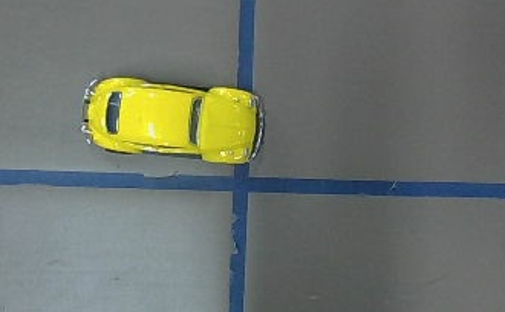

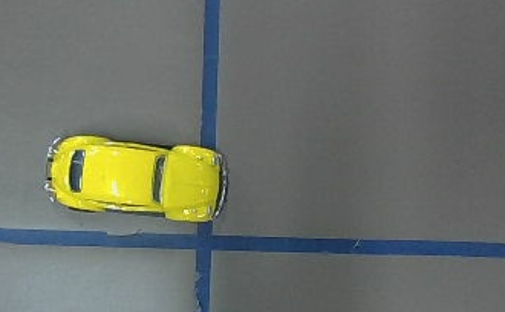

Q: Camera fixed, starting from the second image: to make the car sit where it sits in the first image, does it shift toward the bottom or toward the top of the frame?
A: toward the top
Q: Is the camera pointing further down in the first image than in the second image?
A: yes
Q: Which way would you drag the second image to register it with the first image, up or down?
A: up
